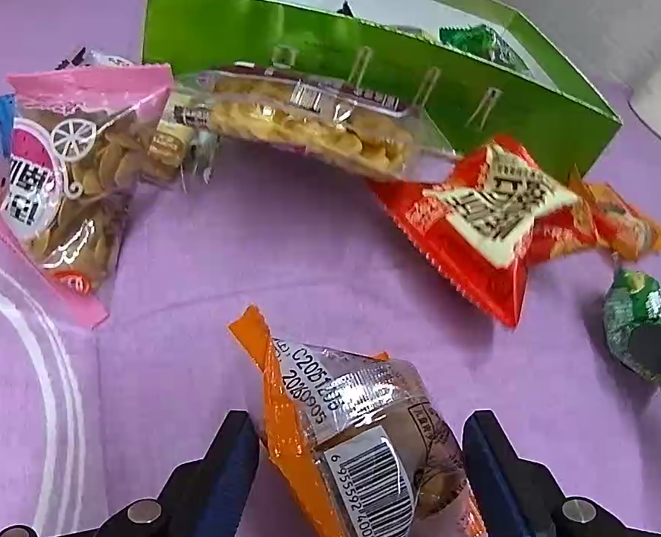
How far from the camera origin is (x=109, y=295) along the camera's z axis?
15.1 centimetres

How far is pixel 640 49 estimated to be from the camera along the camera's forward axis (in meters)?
0.608

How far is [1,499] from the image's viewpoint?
0.318 ft

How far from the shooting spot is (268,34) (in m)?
0.203

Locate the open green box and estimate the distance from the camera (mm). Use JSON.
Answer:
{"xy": [382, 71], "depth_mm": 220}

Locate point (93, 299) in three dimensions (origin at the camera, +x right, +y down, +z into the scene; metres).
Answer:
(-0.082, 0.009, 0.147)

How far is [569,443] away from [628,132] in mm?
456

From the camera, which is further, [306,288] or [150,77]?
[306,288]

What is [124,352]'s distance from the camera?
139 mm

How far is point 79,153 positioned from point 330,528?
122 mm

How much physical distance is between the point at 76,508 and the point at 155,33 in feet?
0.665

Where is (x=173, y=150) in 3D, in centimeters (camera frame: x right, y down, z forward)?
(-6.7, -5.1, 18.8)

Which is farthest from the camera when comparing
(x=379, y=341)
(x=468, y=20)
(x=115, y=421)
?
(x=468, y=20)

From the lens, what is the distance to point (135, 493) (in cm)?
11.3

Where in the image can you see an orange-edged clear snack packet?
(360, 443)

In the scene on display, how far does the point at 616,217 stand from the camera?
24.6 centimetres

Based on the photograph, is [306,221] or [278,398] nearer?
[278,398]

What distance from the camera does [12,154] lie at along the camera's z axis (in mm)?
122

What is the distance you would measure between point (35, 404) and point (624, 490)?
22.3cm
